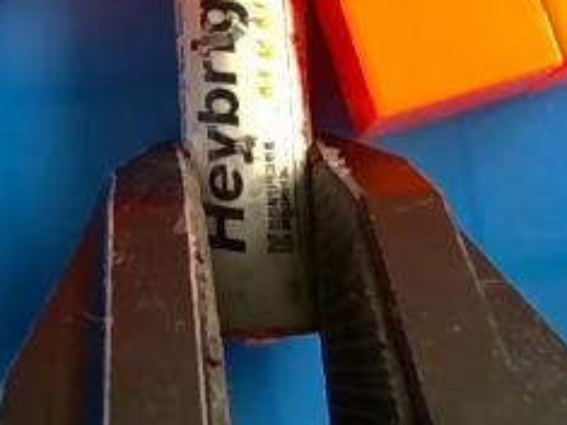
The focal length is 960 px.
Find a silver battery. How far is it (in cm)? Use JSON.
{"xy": [237, 22], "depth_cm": 9.5}
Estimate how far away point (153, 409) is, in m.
0.061
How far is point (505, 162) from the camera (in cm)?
11.0
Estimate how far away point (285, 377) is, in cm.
10.8
